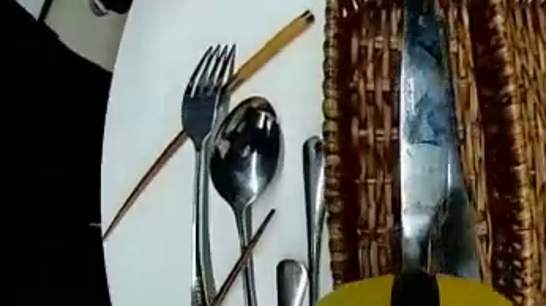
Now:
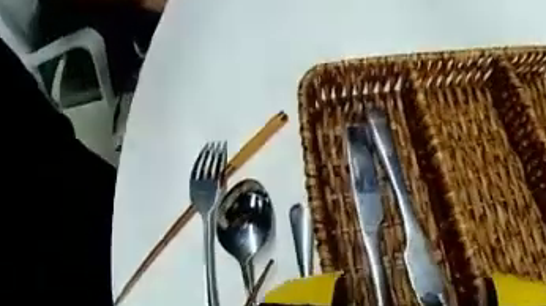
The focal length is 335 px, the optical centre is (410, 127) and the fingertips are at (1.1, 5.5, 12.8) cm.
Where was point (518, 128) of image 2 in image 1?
out of view
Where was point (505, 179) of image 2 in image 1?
out of view
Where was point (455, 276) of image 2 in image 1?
[496, 263]
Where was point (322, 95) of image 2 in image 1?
out of view
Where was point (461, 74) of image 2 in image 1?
out of view
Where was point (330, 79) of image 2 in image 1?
out of view
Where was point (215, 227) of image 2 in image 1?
[210, 159]
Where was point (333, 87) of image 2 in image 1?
out of view
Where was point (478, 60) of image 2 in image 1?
out of view
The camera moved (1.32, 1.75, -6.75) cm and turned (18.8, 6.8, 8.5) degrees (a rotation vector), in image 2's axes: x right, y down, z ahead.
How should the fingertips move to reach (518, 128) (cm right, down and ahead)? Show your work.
Match in image 1: out of view, so can't triangulate
Depth by eye: about 27.0 cm
Right of the camera: about 9.0 cm
Down from the camera: about 0.1 cm
From the fingertips = (right, down, depth) - fingertips = (9.0, 0.1, 27.0) - (1.1, 5.5, 12.8) = (7.9, -5.4, 14.2) cm
If I closed now, would that point be between the fingertips? no
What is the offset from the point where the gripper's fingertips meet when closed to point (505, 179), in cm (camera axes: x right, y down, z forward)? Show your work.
Match in image 1: out of view, so can't triangulate
Depth by eye: about 26.5 cm
Right of the camera: about 7.8 cm
Down from the camera: about 4.2 cm
From the fingertips = (right, down, depth) - fingertips = (7.8, 4.2, 26.5) - (1.1, 5.5, 12.8) = (6.7, -1.3, 13.7) cm
If I closed now, would that point be between the fingertips? no
